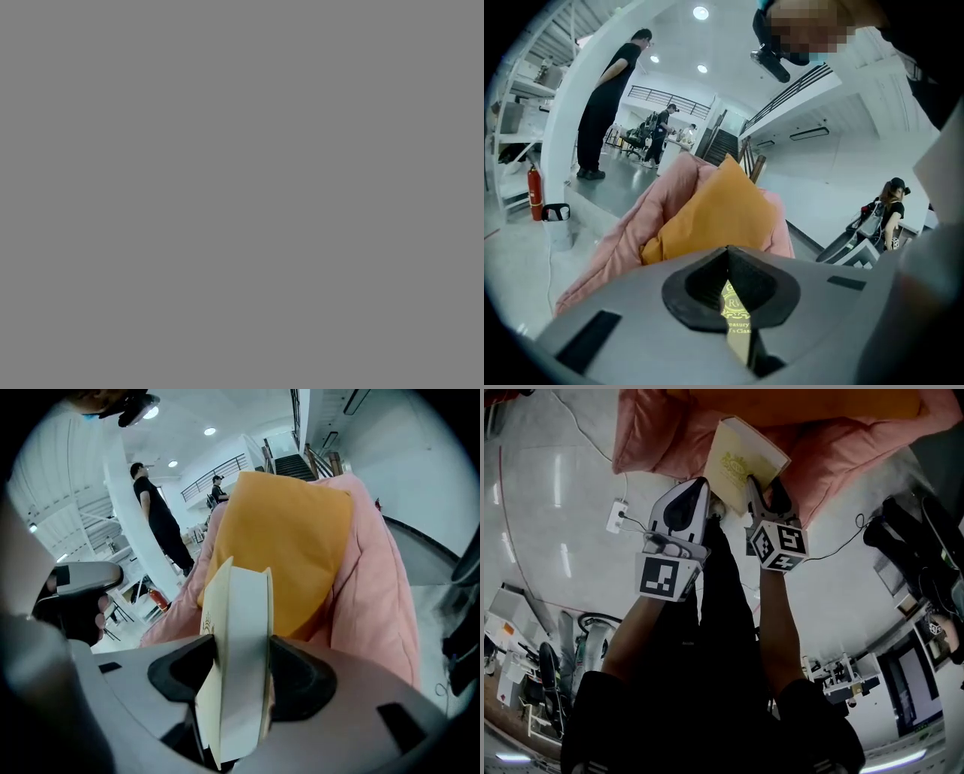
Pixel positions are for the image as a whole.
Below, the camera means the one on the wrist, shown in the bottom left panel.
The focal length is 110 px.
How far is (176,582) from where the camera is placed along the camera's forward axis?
1391 mm

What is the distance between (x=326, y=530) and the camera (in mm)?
207

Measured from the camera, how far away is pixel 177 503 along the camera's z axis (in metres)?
5.26

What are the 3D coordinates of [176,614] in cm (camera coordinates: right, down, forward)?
(-19.1, 10.0, 30.2)

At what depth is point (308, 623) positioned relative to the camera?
9.97 inches

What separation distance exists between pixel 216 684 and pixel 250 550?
0.25m

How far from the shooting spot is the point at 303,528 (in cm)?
22.0

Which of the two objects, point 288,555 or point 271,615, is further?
point 288,555

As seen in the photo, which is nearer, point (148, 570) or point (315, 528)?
point (315, 528)

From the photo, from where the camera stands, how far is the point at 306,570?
0.771ft

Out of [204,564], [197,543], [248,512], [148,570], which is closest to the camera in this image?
[248,512]

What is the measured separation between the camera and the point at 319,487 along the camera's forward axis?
0.20 metres

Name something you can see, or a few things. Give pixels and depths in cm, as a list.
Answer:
- book [240, 637]: 8.3 cm

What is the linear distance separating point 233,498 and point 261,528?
0.13m

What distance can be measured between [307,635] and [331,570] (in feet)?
0.59

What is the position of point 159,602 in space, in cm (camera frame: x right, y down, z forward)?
(-102.8, 26.9, 126.5)

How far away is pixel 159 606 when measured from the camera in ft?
4.21

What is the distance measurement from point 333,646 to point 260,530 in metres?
0.31
